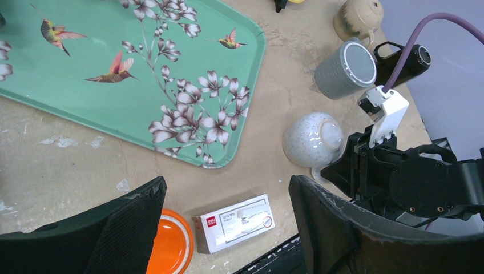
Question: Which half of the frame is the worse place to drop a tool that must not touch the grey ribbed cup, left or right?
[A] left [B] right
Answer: [B] right

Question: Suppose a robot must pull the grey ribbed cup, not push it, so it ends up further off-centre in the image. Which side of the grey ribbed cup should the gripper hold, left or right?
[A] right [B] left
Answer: [A] right

